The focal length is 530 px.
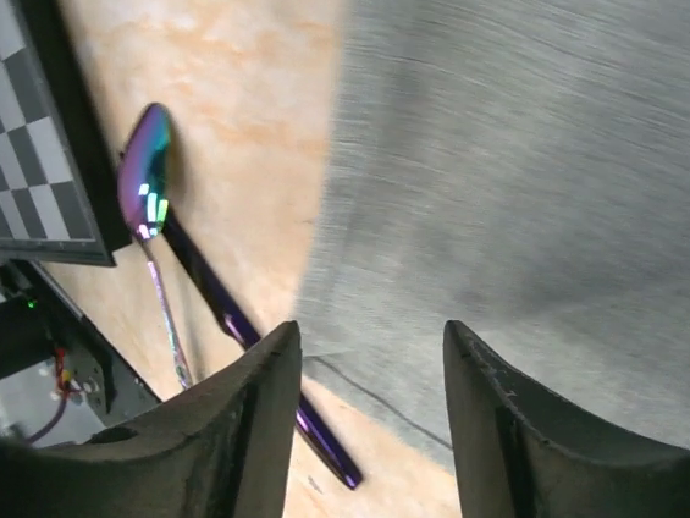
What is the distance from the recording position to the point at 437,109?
156mm

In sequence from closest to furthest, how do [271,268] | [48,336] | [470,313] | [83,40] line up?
[470,313]
[271,268]
[83,40]
[48,336]

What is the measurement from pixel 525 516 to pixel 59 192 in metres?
0.33

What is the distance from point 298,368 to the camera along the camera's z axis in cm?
13.9

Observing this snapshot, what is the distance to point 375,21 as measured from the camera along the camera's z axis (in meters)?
0.16

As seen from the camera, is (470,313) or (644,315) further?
(470,313)

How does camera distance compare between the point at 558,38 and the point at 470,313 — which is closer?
the point at 558,38

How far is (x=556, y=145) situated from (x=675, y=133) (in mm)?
29

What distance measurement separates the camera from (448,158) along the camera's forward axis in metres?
0.16

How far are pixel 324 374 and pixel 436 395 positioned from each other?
6.4 cm

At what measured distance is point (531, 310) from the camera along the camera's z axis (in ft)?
0.51

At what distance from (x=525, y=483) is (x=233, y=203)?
0.664 ft

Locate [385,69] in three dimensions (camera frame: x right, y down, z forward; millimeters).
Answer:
(13, -59, 164)

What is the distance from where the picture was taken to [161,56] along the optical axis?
0.24 meters

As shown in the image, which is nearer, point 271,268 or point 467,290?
point 467,290

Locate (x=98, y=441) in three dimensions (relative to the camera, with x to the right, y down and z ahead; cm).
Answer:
(-3.1, 2.3, 6.9)

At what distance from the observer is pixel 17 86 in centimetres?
31.1

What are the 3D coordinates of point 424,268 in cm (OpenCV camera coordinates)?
(2.8, 0.3, 18.2)

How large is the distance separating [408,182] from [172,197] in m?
0.15

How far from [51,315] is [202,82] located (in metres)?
0.33

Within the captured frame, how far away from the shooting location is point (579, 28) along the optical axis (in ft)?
0.39

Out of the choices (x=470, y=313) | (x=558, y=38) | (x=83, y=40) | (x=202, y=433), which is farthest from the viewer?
(x=83, y=40)

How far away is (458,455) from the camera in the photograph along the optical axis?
119mm
